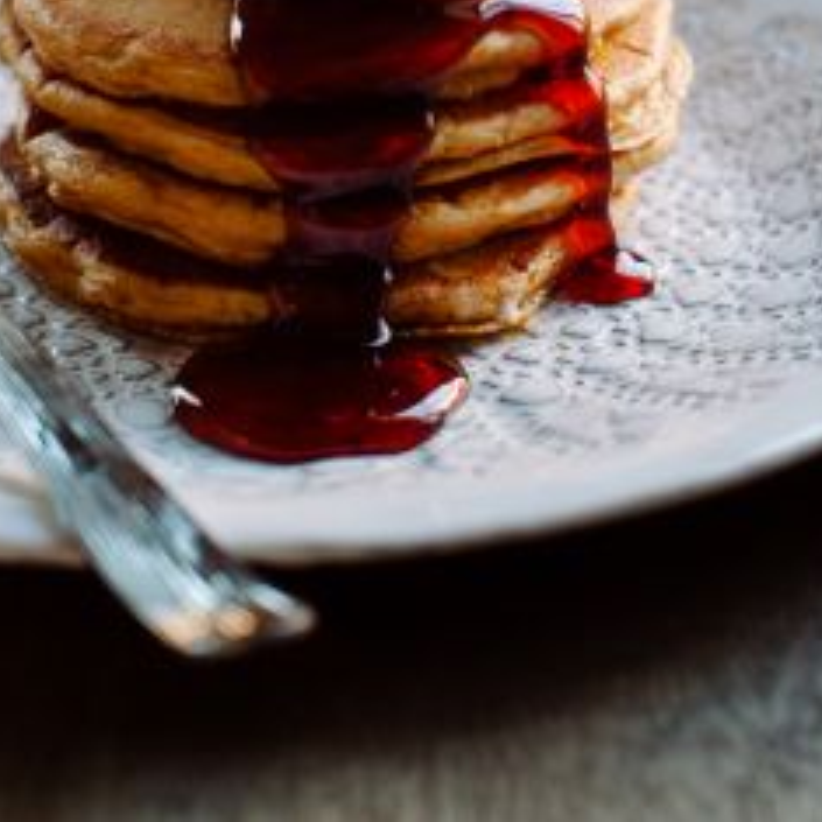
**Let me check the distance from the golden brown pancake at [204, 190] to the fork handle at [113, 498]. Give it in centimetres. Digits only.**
8.8

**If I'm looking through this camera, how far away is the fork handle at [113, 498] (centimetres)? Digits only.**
58.8

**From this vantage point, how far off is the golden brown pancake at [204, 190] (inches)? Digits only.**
26.3

